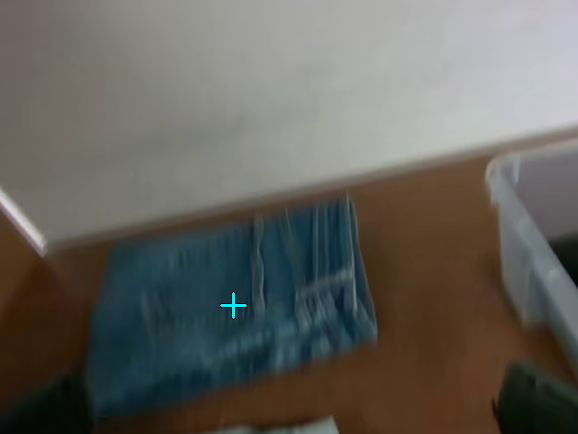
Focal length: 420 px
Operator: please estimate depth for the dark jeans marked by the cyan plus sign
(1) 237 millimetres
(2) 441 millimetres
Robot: 2
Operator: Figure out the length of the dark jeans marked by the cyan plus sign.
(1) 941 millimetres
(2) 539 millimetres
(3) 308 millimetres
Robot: 3
